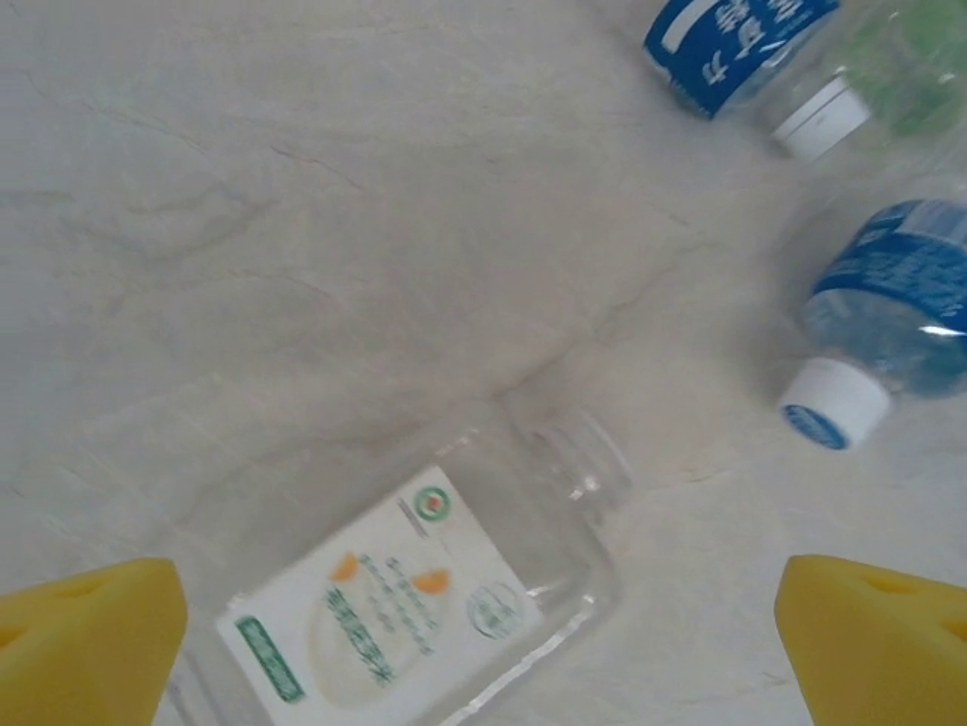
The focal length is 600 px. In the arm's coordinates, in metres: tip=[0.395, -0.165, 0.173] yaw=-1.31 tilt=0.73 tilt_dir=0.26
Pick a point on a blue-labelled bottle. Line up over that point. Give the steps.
Blue-labelled bottle: at (884, 321)
Where the gripper would land: (478, 560)
Gap right in the picture ≈ 0.143 m
Gap up in the picture ≈ 0.078 m
Picture right, in the arm's axes = (cos(yaw), sin(yaw)) = (cos(-1.31), sin(-1.31)) = (0.258, -0.966)
Picture up, in the arm's axes = (-sin(yaw), cos(yaw)) = (0.966, 0.258)
Move = gap right × picture right + gap up × picture up = 0.143 × (0.258, -0.966) + 0.078 × (0.966, 0.258) = (0.112, -0.118) m
Target = tip + move = (0.395, -0.165) + (0.112, -0.118) = (0.507, -0.283) m
Length of the move = √(0.112² + (-0.118)²) = 0.163 m
Lined up to begin with (within 0.02 m)? 0.163 ≥ 0.02, so no
